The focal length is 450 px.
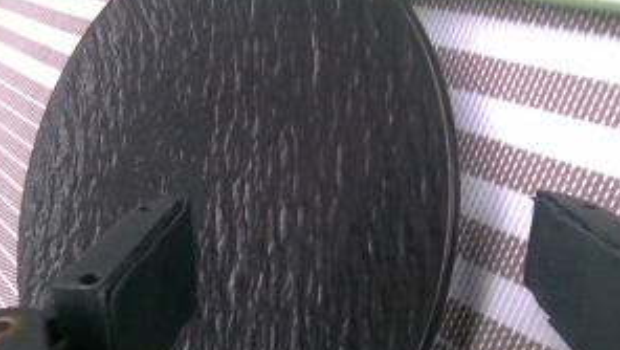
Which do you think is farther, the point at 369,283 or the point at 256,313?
the point at 256,313

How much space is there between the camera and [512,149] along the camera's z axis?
4.81 inches

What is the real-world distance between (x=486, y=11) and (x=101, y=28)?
0.163m

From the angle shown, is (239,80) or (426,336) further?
(239,80)

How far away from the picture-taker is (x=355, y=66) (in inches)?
5.33

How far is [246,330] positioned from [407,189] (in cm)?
7.2

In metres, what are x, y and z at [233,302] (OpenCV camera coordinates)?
(-0.026, 0.044, 0.153)

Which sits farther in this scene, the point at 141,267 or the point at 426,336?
the point at 426,336

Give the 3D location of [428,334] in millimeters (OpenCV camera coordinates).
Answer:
(28, 38, 105)

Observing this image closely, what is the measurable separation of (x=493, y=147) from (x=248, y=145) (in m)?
0.082

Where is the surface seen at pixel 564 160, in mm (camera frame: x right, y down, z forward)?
(65, -4, 115)

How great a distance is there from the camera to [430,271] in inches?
4.25

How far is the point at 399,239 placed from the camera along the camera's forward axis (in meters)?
0.118

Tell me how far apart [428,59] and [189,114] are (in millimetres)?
102

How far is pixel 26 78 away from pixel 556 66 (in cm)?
29.8

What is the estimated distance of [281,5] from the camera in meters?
0.156

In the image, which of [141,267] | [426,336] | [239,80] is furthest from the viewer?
[239,80]

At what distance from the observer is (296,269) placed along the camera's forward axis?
14.1cm

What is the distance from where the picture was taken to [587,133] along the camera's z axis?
0.113 metres

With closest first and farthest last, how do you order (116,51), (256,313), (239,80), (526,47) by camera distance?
(526,47) < (256,313) < (239,80) < (116,51)

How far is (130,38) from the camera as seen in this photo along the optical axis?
0.200m

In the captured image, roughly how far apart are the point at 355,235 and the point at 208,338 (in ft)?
0.222

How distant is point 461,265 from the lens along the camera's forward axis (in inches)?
4.84
